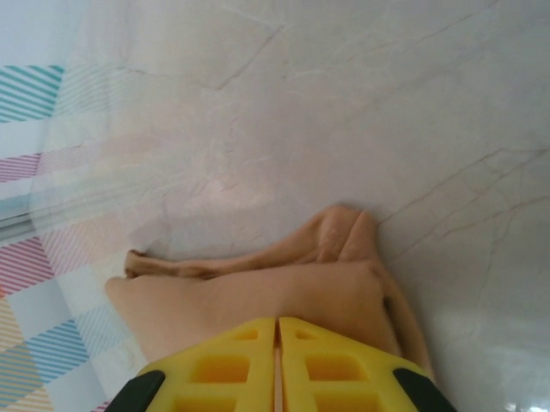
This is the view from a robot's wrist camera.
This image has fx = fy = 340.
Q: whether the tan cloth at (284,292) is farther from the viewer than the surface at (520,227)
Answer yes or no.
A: yes
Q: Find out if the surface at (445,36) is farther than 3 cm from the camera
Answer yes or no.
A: yes
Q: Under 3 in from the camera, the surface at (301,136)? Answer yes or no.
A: no
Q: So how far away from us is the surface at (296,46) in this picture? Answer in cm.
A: 9.5 cm or so.
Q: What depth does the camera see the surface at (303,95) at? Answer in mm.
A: It's roughly 98 mm from the lens.
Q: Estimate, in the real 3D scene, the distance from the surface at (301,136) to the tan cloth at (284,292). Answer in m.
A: Approximately 0.050 m.
